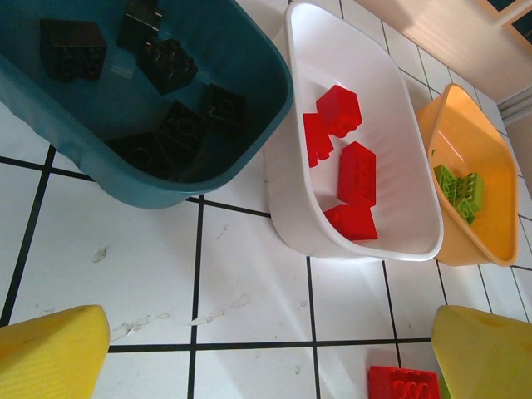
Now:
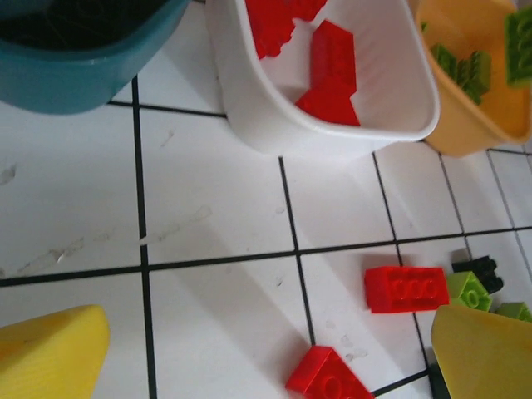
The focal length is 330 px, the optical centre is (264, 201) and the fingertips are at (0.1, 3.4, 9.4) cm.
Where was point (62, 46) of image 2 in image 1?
[168, 167]
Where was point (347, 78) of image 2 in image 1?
[369, 193]
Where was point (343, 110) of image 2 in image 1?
[364, 222]
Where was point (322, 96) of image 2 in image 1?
[348, 208]
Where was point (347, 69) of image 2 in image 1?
[369, 184]
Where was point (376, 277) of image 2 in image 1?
[380, 375]
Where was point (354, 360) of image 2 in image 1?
out of view
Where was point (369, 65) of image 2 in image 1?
[387, 181]
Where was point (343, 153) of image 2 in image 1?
[360, 259]
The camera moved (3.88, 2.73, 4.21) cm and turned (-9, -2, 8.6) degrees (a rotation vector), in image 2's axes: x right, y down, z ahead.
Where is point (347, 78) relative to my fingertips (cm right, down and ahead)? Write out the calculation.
In image 1: (369, 193)
Lens distortion: small
Without the rotation = (369, 193) rotated by (9, 2, -8.6) degrees = (378, 123)
Shift in y = 123 - 78 = 45 px
Pixels from centre = 123 - 201 = -78 px
Depth = (focal length * move down - pixels from centre * move ahead) / shift = (330 * 2.73 - (-78) * 4.21) / 45 = (900.9 - (-328.38)) / 45 = 1229.28 / 45 = 27.3 cm
Right of the camera = (x - centre x) * depth / focal length = (347 - 264) * 27.3 / 330 = 6.9 cm
Down from the camera = (y - centre y) * depth / focal length = (78 - 201) * 27.3 / 330 = -10.2 cm
Offset = (right, down, depth) - fingertips = (6.9, -10.2, 27.3) - (0.1, 3.4, 9.4) = (6.8, -13.6, 17.9) cm
Between the fingers? no
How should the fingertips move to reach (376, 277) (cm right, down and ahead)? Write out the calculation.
In image 1: (380, 375)
Lens distortion: small
Without the rotation = (380, 375) rotated by (9, 2, -8.6) degrees = (405, 297)
Shift in x = 405 - 376 = 29 px
Pixels from centre = 405 - 264 = 141 px
Depth = (focal length * move right - pixels from centre * move ahead) / shift = (330 * 3.88 - 141 * 4.21) / 29 = (1280.4 - 593.61) / 29 = 686.79 / 29 = 23.7 cm
Right of the camera = (x - centre x) * depth / focal length = (376 - 264) * 23.7 / 330 = 8.0 cm
Down from the camera = (y - centre y) * depth / focal length = (277 - 201) * 23.7 / 330 = 5.5 cm
Offset = (right, down, depth) - fingertips = (8.0, 5.5, 23.7) - (0.1, 3.4, 9.4) = (7.9, 2.1, 14.3) cm
Between the fingers? no
